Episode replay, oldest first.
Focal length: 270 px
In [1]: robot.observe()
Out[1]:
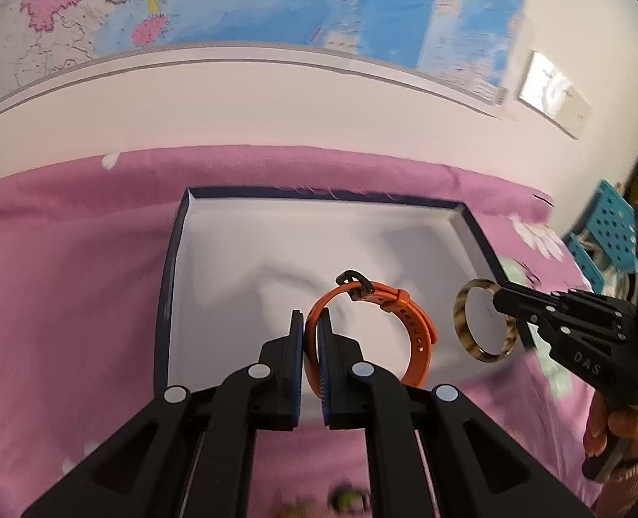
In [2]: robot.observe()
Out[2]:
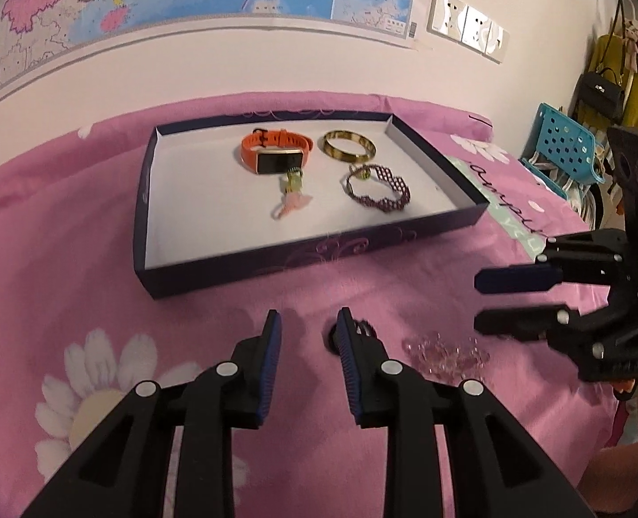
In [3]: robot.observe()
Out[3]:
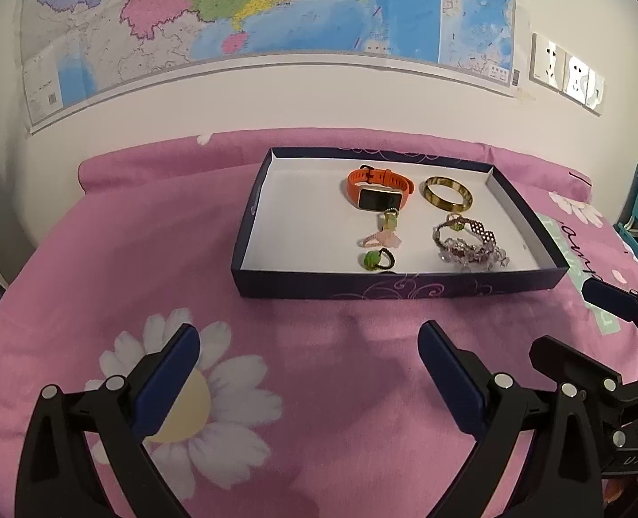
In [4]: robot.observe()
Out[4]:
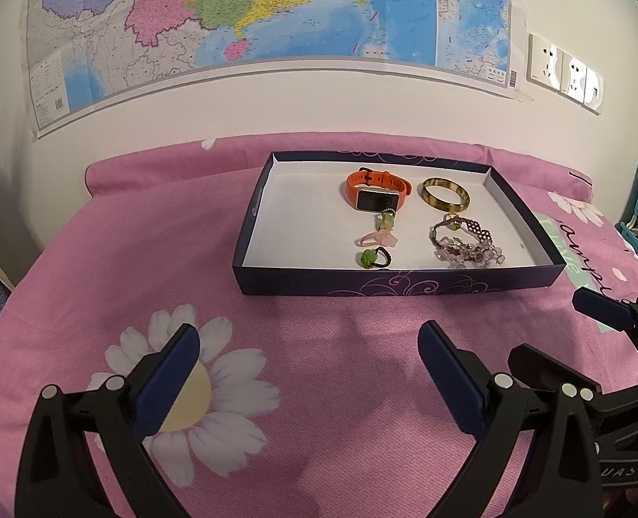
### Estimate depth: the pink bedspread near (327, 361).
16.4 cm

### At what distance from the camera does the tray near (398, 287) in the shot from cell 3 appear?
18.2 cm

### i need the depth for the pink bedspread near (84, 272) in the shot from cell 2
14.5 cm

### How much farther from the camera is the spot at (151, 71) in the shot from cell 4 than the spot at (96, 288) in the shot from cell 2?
13.7 cm

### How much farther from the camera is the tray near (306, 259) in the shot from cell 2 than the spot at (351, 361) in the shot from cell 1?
9.3 cm

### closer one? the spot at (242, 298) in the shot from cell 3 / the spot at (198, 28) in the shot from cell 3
the spot at (242, 298) in the shot from cell 3

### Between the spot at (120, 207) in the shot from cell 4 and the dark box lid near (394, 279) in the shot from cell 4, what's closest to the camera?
the dark box lid near (394, 279) in the shot from cell 4

